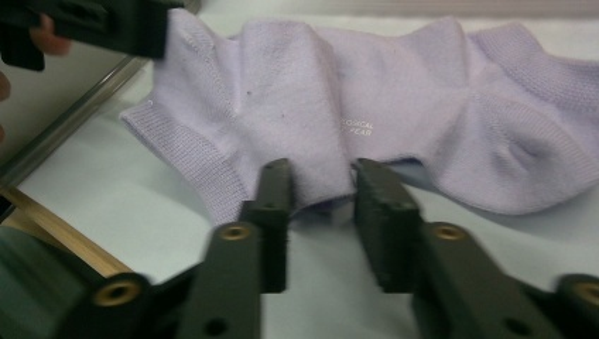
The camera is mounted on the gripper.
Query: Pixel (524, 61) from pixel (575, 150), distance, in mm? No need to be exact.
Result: about 41 millimeters
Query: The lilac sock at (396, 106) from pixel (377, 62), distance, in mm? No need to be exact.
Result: about 32 millimeters
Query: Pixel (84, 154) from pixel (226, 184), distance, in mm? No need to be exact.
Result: about 127 millimeters
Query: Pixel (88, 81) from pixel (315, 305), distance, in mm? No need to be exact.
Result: about 239 millimeters
